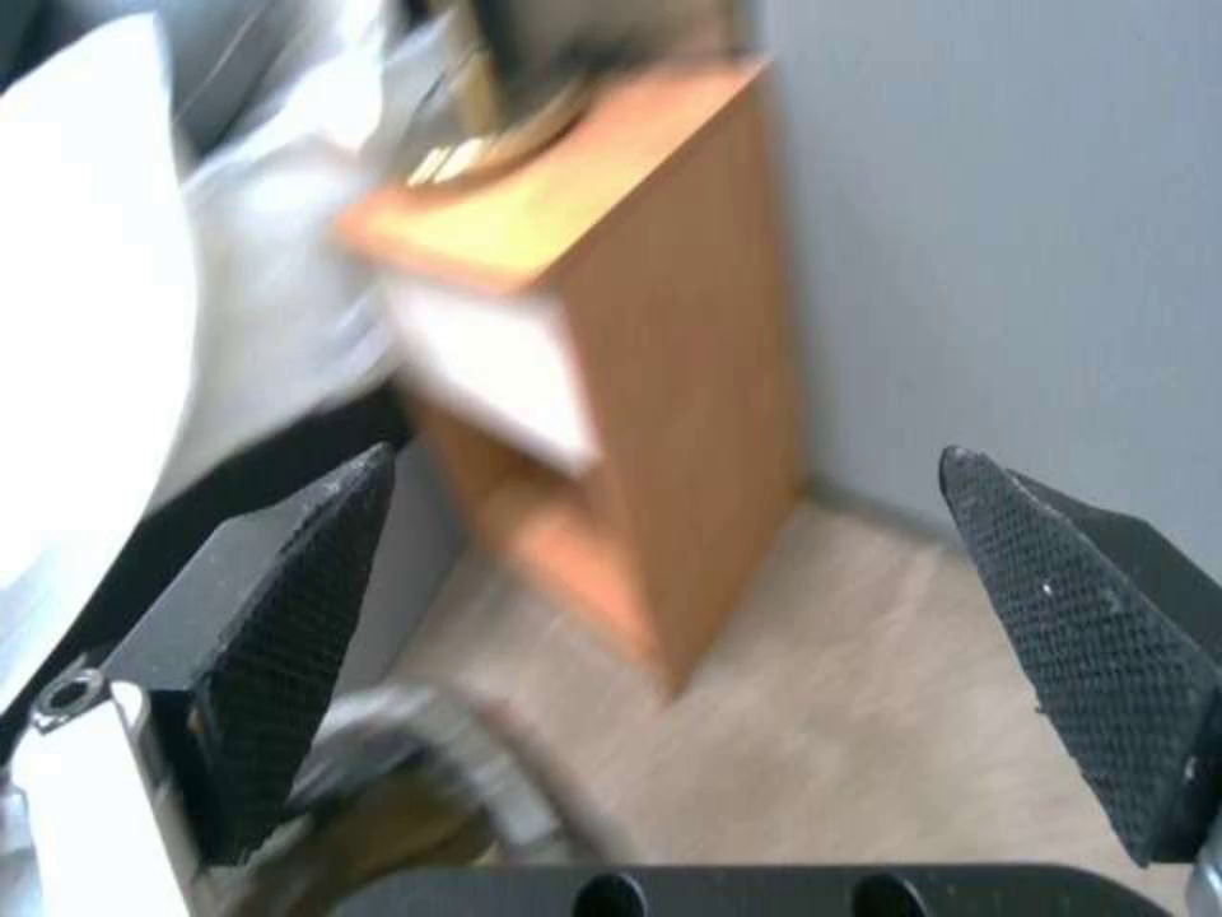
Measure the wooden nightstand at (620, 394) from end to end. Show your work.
Real span ~ 48.1 cm
Edge pixels: (443, 469), (787, 325)
Span in the image = sqrt((787 - 443)**2 + (469 - 325)**2) = 373 px
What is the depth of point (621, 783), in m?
0.69
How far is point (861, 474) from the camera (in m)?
0.79
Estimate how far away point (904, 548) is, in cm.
77.9
